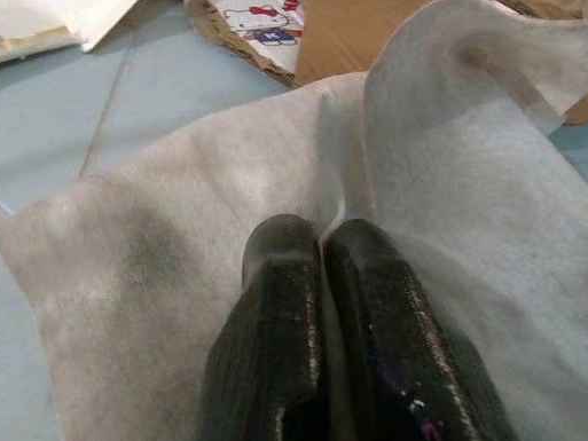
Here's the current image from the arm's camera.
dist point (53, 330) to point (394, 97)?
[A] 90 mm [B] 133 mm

A

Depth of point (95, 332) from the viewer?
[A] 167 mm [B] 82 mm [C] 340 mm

B

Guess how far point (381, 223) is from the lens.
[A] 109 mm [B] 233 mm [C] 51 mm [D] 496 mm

A

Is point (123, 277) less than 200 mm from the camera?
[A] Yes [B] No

A

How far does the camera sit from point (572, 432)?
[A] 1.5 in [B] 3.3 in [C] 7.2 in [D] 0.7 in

B

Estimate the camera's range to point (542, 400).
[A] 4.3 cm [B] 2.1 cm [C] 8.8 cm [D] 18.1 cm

C

